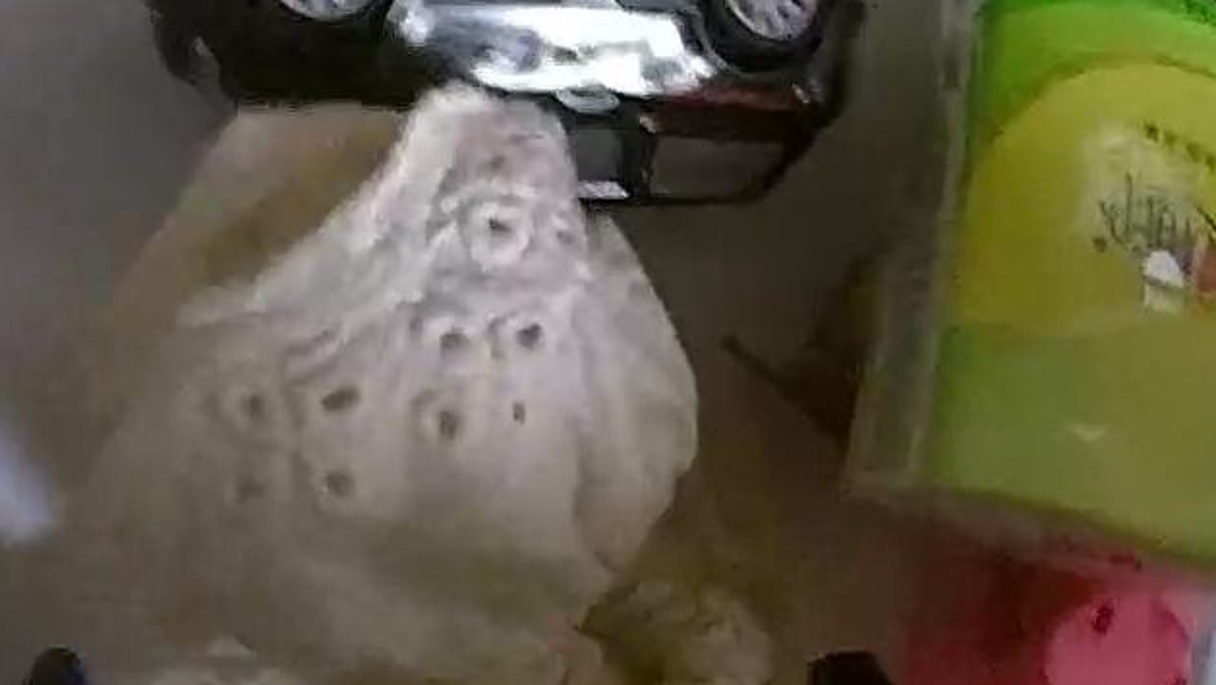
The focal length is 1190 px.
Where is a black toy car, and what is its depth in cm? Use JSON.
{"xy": [685, 78], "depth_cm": 10.2}
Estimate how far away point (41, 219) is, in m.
0.12
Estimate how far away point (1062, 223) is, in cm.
8.6
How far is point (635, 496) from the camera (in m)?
0.09
